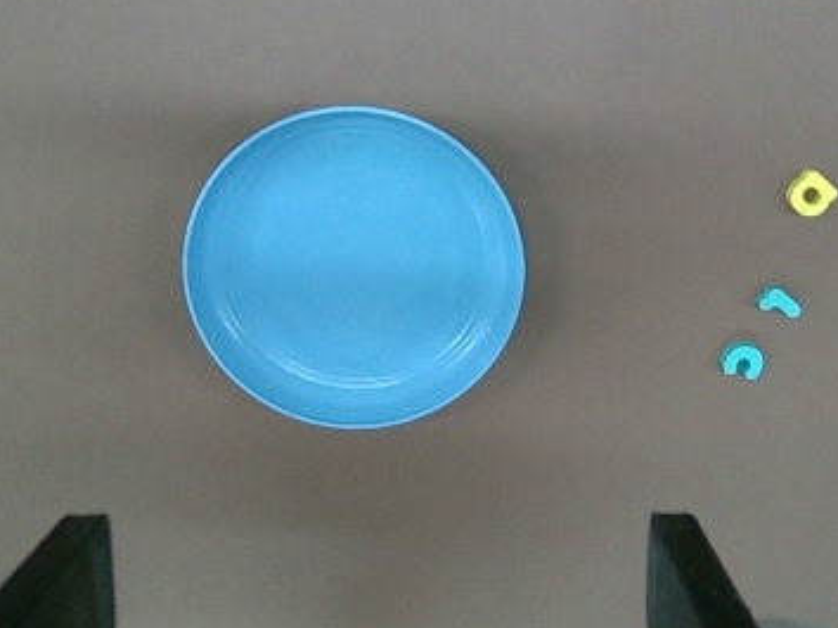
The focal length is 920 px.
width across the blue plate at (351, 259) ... 19.7 cm.
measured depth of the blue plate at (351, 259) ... 55.4 cm.
